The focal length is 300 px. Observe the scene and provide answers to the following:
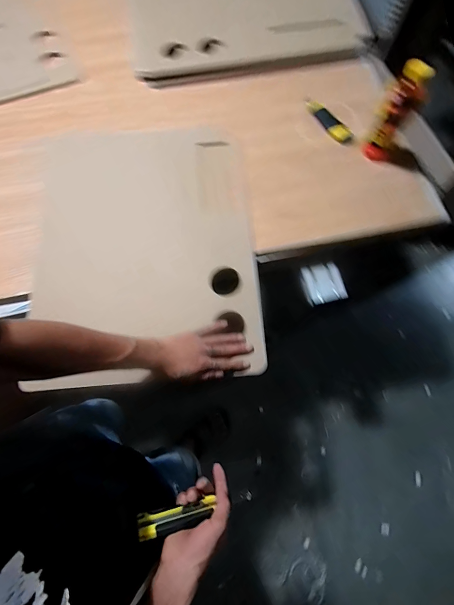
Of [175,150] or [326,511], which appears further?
[326,511]

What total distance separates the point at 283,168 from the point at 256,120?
0.16 meters

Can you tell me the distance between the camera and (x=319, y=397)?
1.34 meters

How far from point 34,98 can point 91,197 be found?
0.35m

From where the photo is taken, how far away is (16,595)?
0.692ft

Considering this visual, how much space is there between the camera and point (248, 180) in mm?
720

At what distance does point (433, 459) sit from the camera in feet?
4.31

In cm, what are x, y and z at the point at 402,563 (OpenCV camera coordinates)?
(67.1, 99.6, 115.4)

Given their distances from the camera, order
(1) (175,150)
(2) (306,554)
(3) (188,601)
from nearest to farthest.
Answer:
(3) (188,601) < (1) (175,150) < (2) (306,554)

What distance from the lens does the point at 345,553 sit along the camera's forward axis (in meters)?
1.18

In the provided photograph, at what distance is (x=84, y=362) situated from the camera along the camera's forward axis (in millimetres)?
408

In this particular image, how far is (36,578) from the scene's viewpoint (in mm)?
225

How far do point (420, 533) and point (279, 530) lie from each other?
546 mm

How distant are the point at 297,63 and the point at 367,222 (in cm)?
51.0

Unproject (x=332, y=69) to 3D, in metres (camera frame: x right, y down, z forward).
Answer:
(0.282, -0.620, 0.807)

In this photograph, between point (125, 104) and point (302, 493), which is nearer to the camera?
point (125, 104)

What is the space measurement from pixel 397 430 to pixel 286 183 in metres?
1.34

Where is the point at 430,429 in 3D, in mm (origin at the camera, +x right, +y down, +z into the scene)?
(943, 588, 1406)

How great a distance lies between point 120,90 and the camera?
0.82 meters

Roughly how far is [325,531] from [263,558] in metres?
0.27

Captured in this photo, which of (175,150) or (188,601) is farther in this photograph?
(175,150)

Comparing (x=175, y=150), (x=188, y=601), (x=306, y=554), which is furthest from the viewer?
(x=306, y=554)

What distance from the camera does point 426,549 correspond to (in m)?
1.17
